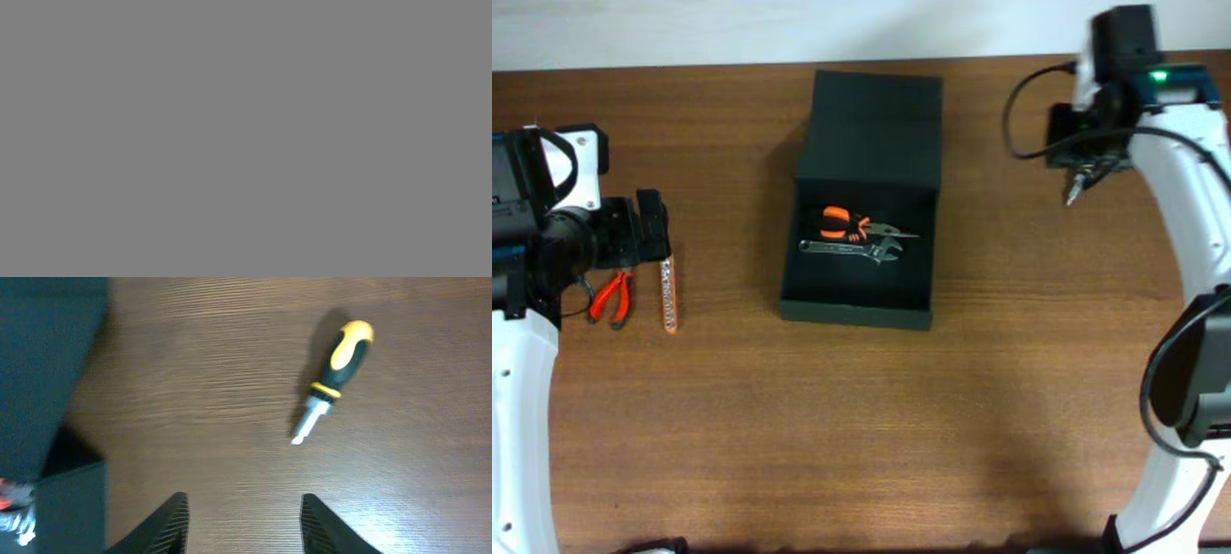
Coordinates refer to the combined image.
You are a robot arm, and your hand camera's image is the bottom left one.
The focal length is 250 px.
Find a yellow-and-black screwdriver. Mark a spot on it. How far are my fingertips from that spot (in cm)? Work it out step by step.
Where the fingertips would meet: pixel (243, 506), depth ≈ 9.5 cm
Yellow-and-black screwdriver: pixel (334, 377), depth ≈ 21.7 cm
Ahead = object depth − fingertip depth = 21.7 − 9.5 = 12.2 cm
Right of the fingertips ≈ 8.0 cm
Down from the fingertips ≈ -6.7 cm
Total distance = √(ahead² + right² + down²) = √(12.2² + 8.0² + (-6.7)²) = 16.1 cm
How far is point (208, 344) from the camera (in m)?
0.245
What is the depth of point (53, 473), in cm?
19.1
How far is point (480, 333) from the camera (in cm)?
23.0
